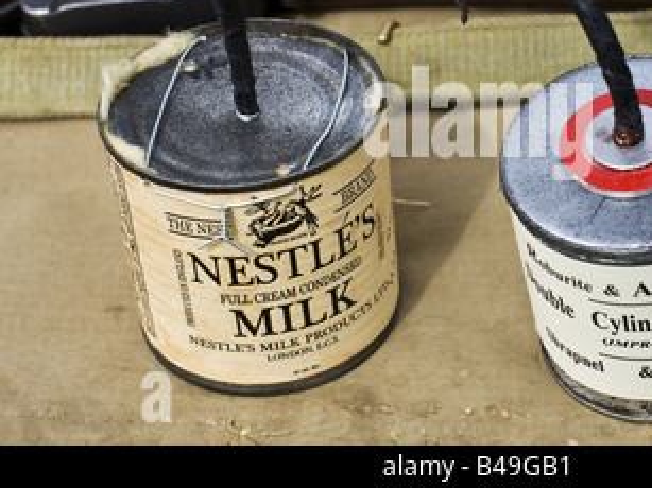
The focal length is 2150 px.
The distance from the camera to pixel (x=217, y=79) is 23.8 inches.
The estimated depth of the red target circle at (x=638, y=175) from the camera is 22.2 inches.
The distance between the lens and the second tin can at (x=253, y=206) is 22.5 inches.
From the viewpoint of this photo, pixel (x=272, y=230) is 22.8 inches away.
